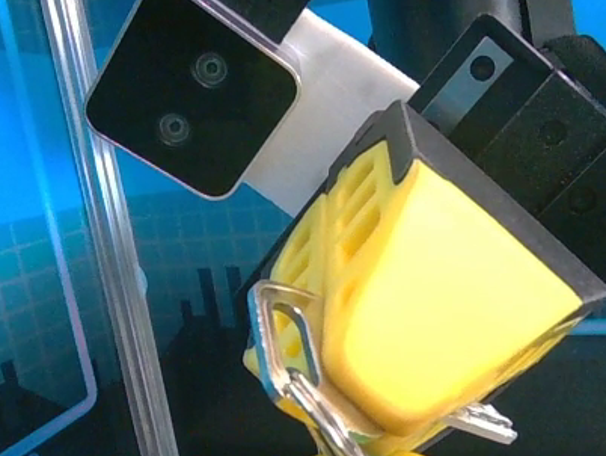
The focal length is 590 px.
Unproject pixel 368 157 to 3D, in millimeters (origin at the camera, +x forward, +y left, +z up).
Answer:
(117, -13, 14)

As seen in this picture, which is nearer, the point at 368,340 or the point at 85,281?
the point at 368,340

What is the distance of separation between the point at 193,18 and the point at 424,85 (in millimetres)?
58

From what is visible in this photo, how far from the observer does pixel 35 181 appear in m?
0.741

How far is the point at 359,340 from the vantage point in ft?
0.247

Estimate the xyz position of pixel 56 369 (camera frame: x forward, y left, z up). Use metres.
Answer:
(0.744, 0.305, -0.176)

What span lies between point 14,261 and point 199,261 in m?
0.219

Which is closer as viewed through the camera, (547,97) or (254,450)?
(547,97)

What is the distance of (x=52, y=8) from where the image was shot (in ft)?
2.481

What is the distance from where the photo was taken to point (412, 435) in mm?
75

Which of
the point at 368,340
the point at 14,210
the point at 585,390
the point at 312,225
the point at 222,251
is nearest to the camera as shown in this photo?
the point at 368,340

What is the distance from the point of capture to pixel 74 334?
77.4cm

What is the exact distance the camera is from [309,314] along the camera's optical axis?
0.088m

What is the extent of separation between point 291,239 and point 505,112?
60 millimetres

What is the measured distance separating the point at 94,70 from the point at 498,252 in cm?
79.0

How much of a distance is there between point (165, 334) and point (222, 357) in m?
0.093

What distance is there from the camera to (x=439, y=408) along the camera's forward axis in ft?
0.244

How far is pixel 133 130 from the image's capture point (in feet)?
0.495

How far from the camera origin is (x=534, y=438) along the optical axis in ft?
2.230

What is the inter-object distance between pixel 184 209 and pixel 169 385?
0.270 metres

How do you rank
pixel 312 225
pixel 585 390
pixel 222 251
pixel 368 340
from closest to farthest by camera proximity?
pixel 368 340
pixel 312 225
pixel 585 390
pixel 222 251

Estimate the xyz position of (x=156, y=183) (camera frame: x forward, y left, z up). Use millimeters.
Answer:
(804, 193, 57)

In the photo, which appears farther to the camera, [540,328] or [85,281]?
[85,281]
